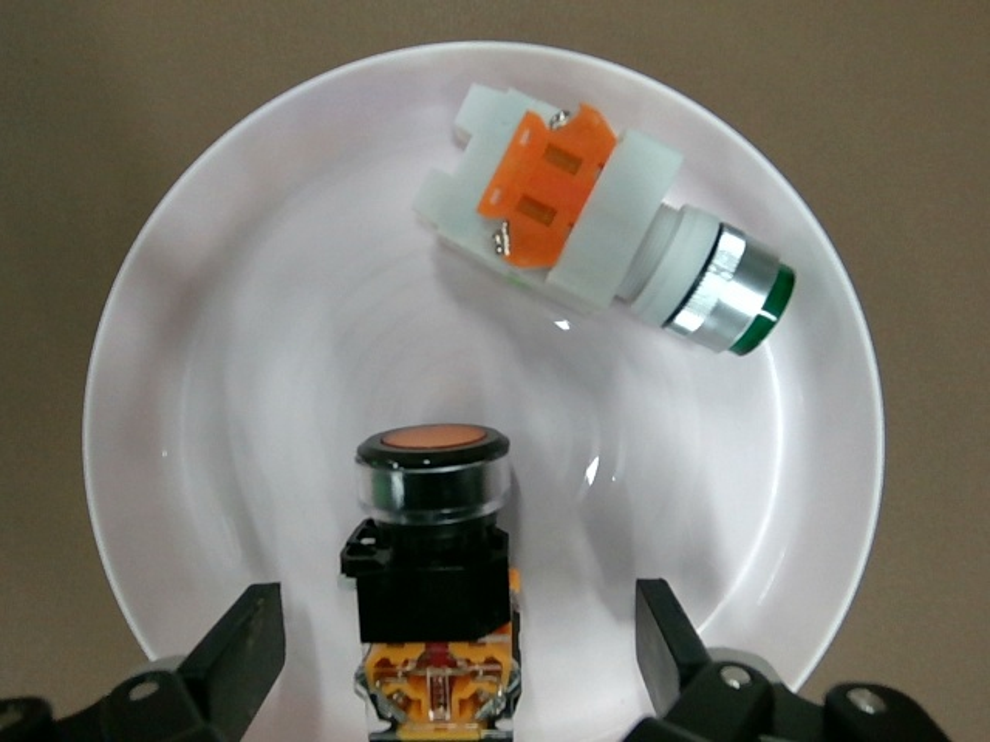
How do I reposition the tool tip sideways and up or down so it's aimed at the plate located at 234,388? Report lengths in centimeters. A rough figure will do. Jog 6 cm left and 6 cm up.
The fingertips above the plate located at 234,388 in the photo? No.
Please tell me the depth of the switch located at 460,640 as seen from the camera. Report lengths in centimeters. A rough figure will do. Roughly 13 cm from the viewpoint.
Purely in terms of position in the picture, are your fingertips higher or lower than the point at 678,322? In the picture, the fingertips appear lower than the point at 678,322.
